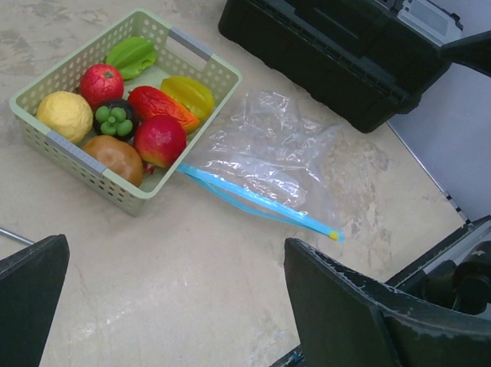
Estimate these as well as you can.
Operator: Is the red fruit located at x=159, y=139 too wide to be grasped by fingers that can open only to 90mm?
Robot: No.
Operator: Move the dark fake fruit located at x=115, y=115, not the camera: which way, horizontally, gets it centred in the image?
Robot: Right.
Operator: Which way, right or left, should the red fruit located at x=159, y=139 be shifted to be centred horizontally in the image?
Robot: Right.
